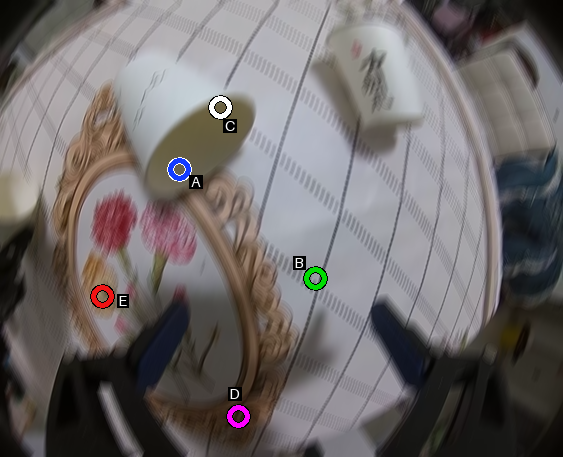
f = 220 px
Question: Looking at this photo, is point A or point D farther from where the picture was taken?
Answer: point D

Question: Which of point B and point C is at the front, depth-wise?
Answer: point C

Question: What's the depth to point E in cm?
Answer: 13.4

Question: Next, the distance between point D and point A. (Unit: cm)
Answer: 22.8

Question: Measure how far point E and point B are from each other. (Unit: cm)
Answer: 18.1

